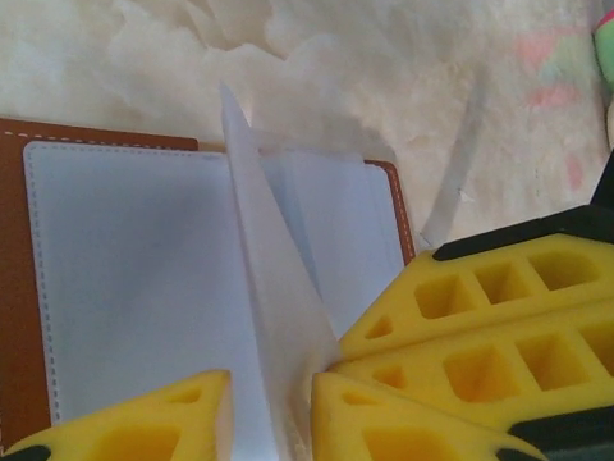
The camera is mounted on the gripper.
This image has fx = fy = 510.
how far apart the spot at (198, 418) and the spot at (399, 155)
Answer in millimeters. 172
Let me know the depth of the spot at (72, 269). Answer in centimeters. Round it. 11
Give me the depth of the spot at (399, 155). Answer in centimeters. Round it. 22
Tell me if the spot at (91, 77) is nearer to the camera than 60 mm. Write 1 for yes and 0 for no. 0
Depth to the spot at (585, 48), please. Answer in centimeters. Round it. 50
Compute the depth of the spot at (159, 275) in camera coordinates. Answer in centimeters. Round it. 13
